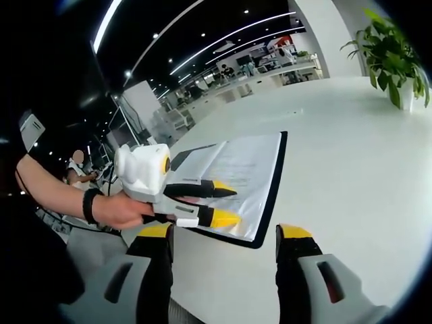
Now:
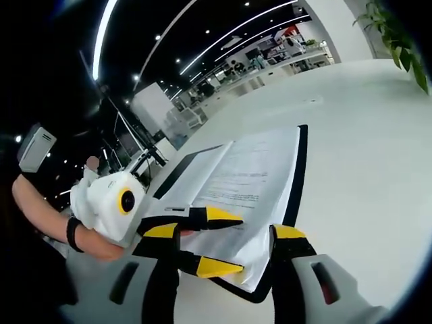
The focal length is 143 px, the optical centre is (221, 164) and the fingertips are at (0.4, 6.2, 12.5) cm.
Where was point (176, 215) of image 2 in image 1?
[191, 183]
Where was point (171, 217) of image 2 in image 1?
[187, 185]
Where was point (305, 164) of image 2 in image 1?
[283, 161]
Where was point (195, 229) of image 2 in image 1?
[203, 197]
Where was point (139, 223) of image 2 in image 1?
[165, 187]
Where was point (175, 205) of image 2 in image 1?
[190, 177]
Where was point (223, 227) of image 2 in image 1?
[223, 196]
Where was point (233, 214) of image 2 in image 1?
[233, 189]
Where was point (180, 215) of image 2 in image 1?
[195, 183]
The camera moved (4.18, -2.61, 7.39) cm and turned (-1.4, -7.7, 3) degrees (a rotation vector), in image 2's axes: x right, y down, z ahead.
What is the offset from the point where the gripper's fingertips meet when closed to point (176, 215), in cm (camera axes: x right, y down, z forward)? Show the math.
Same point in image 1: (191, 183)
Lens distortion: too large to triangulate
Estimated depth ~ 16.3 cm
Right of the camera ~ -5.5 cm
Down from the camera ~ 6.3 cm
From the fingertips = (right, down, depth) - fingertips = (-5.5, 6.3, 16.3) - (0.4, 6.2, 12.5) = (-5.9, 0.1, 3.8) cm
Between the fingers? no
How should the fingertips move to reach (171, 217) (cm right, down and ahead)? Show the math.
Same point in image 1: (187, 185)
Lens distortion: too large to triangulate
Estimated depth ~ 16.1 cm
Right of the camera ~ -6.2 cm
Down from the camera ~ 6.5 cm
From the fingertips = (right, down, depth) - fingertips = (-6.2, 6.5, 16.1) - (0.4, 6.2, 12.5) = (-6.6, 0.3, 3.6) cm
Between the fingers? no
